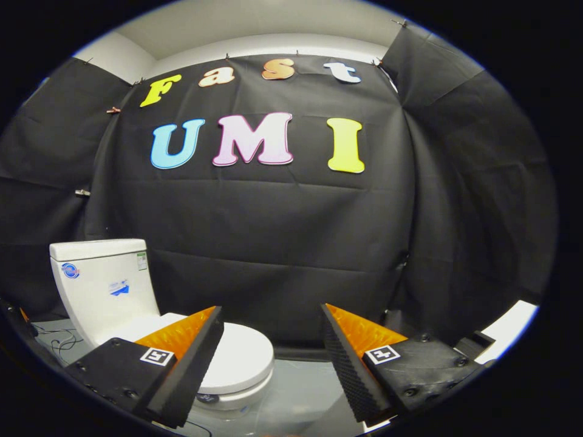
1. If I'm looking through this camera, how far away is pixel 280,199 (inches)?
28.0 in
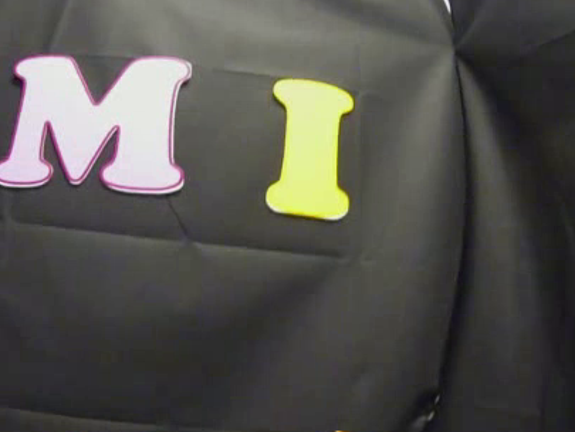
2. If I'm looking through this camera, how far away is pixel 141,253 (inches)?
26.4 in
